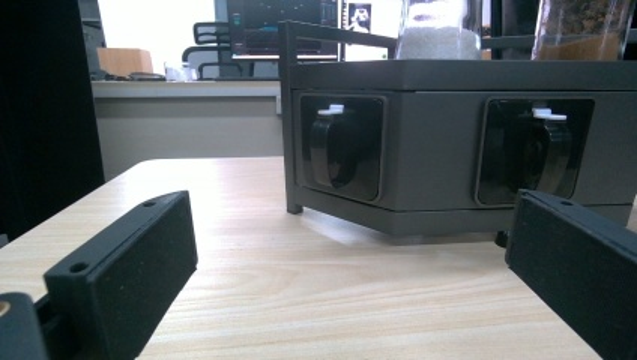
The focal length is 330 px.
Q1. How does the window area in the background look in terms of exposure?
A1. very bright, overexposed

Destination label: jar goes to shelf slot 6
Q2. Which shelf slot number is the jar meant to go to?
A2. slot 6

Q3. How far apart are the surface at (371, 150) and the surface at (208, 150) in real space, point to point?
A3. approx. 1.57m

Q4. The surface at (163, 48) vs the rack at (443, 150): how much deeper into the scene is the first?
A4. approx. 2.51m

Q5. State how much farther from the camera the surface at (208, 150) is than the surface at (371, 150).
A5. approx. 1.46m

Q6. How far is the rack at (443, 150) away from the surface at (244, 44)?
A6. approx. 1.91m

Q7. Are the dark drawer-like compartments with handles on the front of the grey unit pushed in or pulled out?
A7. pushed in

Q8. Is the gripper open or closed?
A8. open

